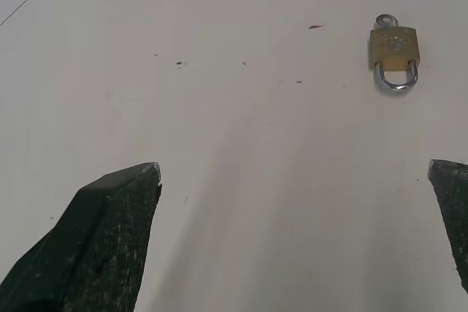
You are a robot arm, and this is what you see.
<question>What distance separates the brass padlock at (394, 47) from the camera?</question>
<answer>I'd say 199 mm.</answer>
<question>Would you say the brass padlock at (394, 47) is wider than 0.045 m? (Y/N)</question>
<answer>N</answer>
